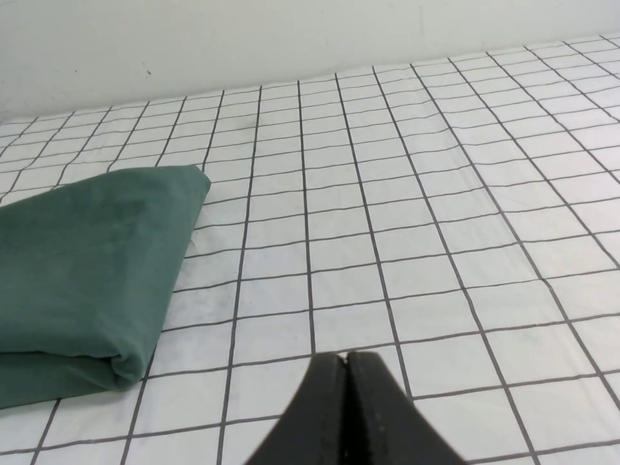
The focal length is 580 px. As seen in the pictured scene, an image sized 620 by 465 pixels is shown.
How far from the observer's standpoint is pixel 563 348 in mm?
306

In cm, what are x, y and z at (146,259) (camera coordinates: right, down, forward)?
(-10.2, 1.7, 36.9)

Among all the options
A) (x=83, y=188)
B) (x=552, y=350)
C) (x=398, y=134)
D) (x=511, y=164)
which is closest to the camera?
(x=552, y=350)

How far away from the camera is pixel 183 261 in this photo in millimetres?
428

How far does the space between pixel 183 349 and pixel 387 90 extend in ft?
1.42

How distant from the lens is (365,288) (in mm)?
374

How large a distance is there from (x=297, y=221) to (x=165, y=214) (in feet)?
0.33

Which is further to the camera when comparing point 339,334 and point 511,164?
point 511,164

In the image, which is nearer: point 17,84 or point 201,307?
point 201,307

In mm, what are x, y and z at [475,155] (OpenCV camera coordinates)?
(144, -67, 508)

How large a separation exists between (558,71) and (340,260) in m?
0.41

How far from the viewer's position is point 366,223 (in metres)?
0.44

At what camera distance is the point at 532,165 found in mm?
481

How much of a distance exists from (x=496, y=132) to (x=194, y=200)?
286mm

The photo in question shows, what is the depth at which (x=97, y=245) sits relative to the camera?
0.39 metres

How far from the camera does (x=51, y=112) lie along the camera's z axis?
773mm

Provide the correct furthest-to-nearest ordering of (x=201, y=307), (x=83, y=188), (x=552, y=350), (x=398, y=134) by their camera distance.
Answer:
1. (x=398, y=134)
2. (x=83, y=188)
3. (x=201, y=307)
4. (x=552, y=350)

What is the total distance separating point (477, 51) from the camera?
0.75 m

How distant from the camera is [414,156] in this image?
1.721 ft

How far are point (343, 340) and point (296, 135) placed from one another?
31.5 centimetres

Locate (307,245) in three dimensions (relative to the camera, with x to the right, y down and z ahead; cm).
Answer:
(-0.2, 0.9, 42.6)

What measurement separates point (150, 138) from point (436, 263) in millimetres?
388

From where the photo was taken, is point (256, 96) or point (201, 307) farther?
point (256, 96)
